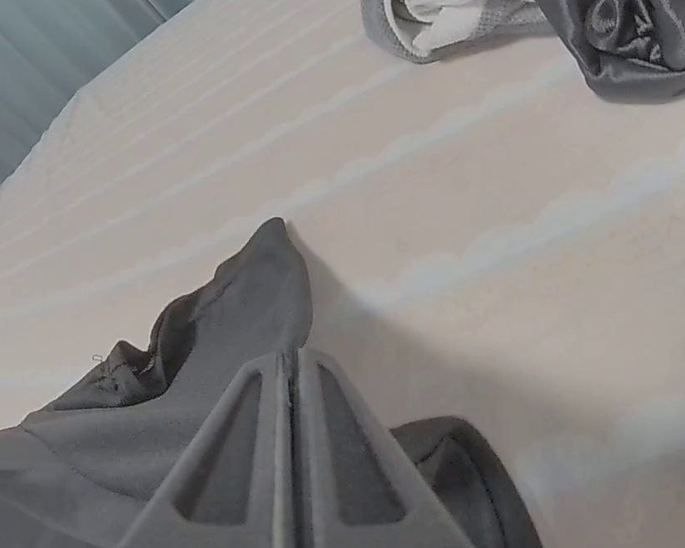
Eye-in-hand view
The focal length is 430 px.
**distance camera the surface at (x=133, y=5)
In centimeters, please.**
117.6

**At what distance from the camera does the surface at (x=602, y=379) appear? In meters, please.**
0.120

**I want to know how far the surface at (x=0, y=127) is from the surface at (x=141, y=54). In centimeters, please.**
144.4

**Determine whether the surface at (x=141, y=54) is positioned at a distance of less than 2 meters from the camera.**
Yes.

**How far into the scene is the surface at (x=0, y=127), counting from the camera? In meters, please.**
1.636

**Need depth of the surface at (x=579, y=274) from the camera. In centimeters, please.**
13.7

